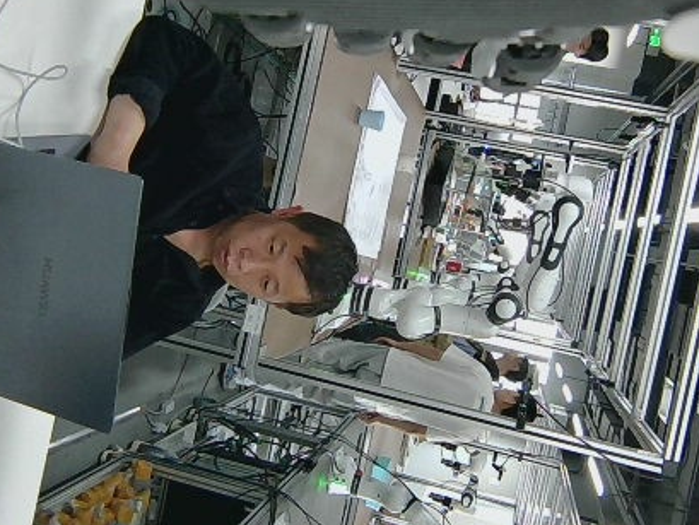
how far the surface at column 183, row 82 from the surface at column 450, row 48 approx. 1.082 m
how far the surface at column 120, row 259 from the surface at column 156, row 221 approx. 0.321 m
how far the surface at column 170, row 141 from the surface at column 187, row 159 approx. 0.038 m
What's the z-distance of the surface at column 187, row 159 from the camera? approx. 1.217 m
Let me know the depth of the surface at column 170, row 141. approx. 1.211 m
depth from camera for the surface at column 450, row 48 approx. 0.156 m
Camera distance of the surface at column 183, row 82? approx. 1.180 m
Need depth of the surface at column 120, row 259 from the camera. approx. 0.904 m
